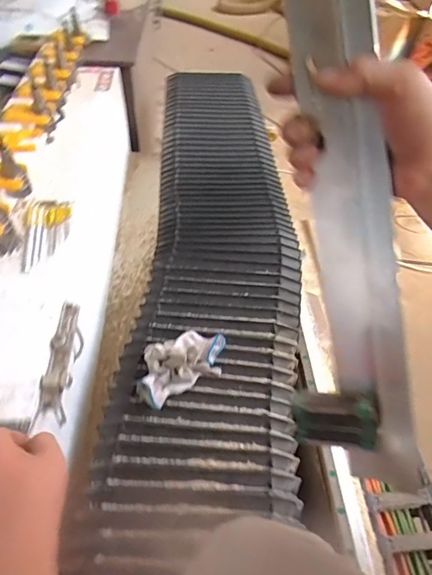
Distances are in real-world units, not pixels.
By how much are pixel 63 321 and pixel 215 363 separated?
29.5cm

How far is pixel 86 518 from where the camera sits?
71.8 centimetres

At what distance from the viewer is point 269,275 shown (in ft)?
3.352

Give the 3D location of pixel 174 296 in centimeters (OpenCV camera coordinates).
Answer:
(-9.3, 1.9, 101.3)

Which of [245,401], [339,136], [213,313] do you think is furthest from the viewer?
[213,313]

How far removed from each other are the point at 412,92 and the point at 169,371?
26.11 inches

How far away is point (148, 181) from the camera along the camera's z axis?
160.4 cm

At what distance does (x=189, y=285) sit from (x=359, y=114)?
74.3 cm

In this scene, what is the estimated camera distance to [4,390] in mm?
665

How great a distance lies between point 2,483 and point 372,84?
453 millimetres

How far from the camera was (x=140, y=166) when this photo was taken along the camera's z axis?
162.1cm

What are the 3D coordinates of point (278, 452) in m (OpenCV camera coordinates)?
(0.111, 0.288, 0.783)

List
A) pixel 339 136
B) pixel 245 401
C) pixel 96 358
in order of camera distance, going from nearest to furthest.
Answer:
pixel 339 136, pixel 245 401, pixel 96 358

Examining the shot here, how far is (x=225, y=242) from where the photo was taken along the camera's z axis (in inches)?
42.72

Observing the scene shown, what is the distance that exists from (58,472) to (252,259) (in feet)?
2.314

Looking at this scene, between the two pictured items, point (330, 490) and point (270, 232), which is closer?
point (330, 490)

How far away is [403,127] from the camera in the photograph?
30.4cm

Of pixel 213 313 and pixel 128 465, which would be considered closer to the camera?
pixel 128 465

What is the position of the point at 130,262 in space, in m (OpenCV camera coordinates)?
(-0.247, -0.073, 1.302)

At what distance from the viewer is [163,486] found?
0.748m

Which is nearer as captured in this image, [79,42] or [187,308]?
[187,308]

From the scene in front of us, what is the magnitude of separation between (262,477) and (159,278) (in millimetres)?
504

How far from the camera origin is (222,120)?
1.531 m
